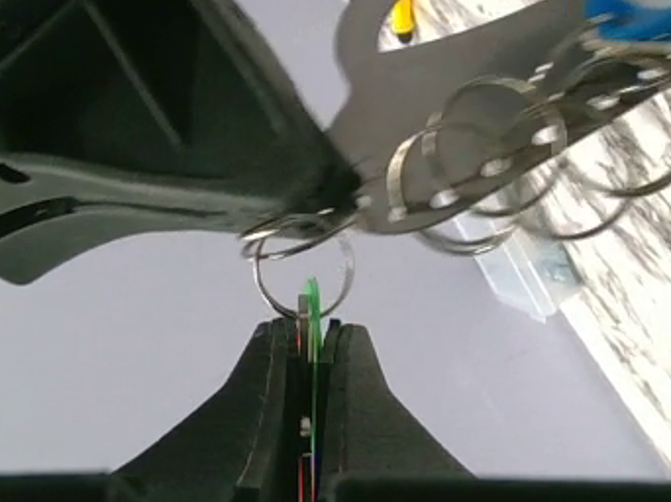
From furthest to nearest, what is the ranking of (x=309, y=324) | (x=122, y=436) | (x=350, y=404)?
(x=122, y=436) > (x=309, y=324) > (x=350, y=404)

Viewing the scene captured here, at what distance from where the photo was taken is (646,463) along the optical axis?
27.91 inches

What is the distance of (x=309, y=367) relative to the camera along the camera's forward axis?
12.3 centimetres

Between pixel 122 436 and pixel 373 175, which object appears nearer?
pixel 373 175

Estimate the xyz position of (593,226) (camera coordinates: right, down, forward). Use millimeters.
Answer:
(174, -17, 515)

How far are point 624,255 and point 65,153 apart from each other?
1.427 ft

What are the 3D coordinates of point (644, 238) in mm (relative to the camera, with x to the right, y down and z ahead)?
(195, -8, 479)

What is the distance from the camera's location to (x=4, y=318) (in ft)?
2.603

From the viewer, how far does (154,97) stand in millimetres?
170

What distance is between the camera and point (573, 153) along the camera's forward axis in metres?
0.510

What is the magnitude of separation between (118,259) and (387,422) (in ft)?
2.442

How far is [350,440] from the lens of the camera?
3.48 inches

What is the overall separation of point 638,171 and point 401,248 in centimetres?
36.8

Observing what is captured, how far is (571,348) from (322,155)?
65.4 cm

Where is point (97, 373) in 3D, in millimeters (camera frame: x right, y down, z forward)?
(-236, 122, 769)

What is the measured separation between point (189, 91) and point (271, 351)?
0.224ft

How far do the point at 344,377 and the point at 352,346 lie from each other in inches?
0.60

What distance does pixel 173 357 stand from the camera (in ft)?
2.518

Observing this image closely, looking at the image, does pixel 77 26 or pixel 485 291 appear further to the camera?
pixel 485 291

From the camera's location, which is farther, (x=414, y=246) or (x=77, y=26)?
(x=414, y=246)

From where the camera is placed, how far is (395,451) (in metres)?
0.085

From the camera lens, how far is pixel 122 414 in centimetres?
75.5

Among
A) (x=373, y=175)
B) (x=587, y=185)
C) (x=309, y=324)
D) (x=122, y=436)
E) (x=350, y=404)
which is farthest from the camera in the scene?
(x=122, y=436)
